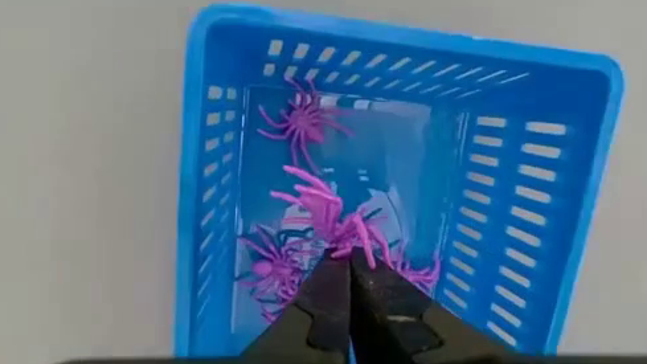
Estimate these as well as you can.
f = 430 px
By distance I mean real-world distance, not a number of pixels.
Question: Measure how far point (207, 311) and point (241, 282) are from each other.
Answer: Best guess: 3.6 centimeters.

Question: Say how far point (3, 69) is from point (123, 91).
Answer: 4.0 centimeters

Question: Depth reading at point (3, 69)?
Answer: I'd say 14.3 centimeters.

Question: How far is point (123, 91) from where the picture was taken?
Answer: 15.1 centimeters from the camera.

Question: How much distance separates the camera from point (207, 311)?
Answer: I'd estimate 13.1 centimeters.

Question: Point (93, 335) is how far from the camera?
Answer: About 16.5 centimeters from the camera.

